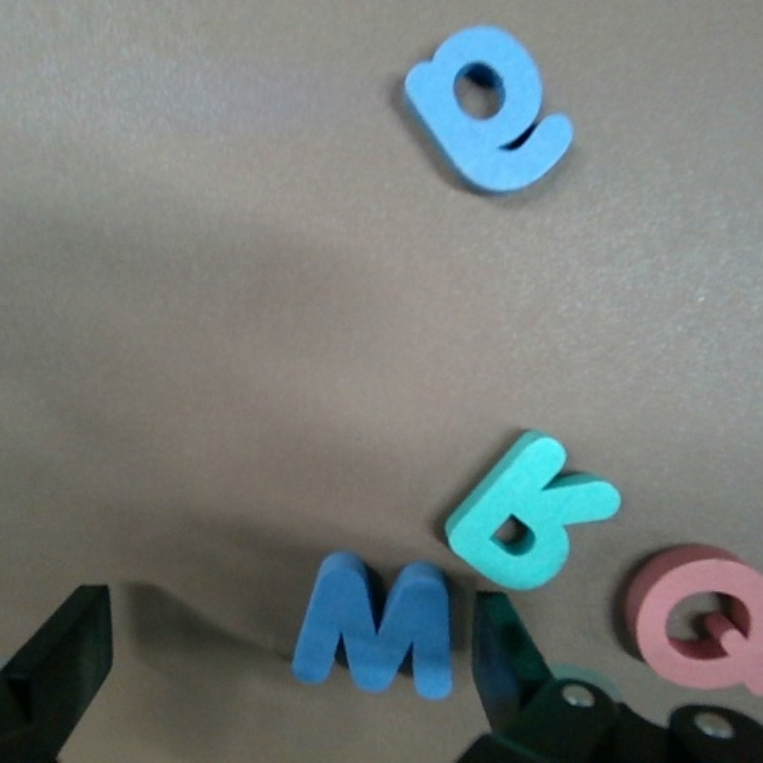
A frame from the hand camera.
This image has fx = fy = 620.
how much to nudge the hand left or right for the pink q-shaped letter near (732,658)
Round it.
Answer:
My estimate is 4 in to the right.
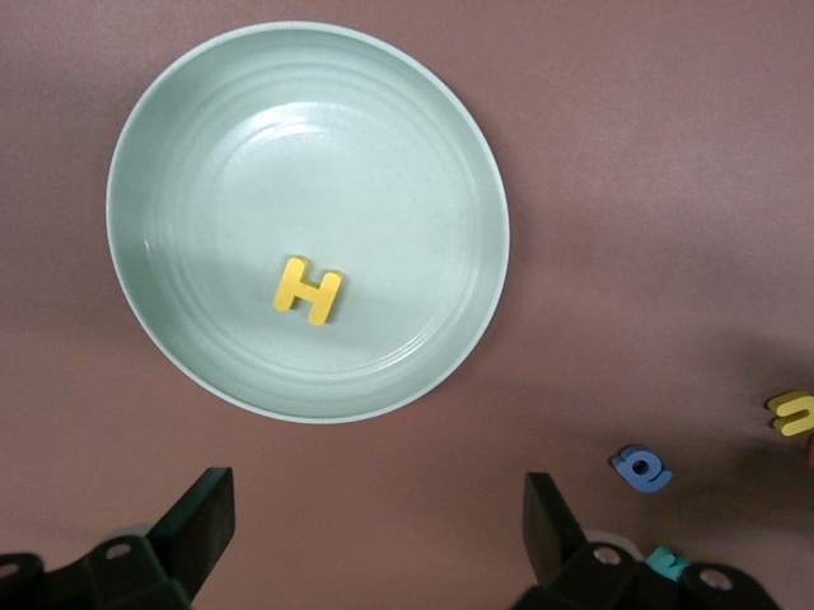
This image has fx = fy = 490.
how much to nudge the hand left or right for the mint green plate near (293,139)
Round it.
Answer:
My estimate is 2 in to the left.
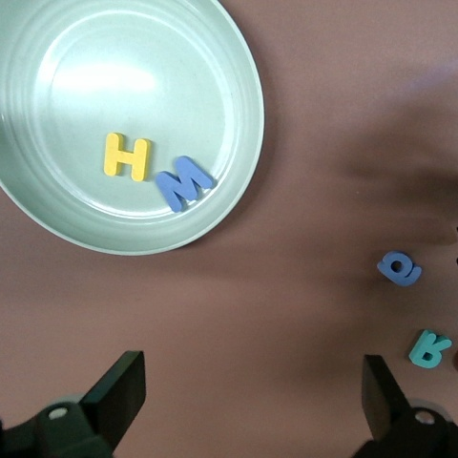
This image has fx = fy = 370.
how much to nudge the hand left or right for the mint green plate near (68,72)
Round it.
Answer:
My estimate is 5 in to the left.
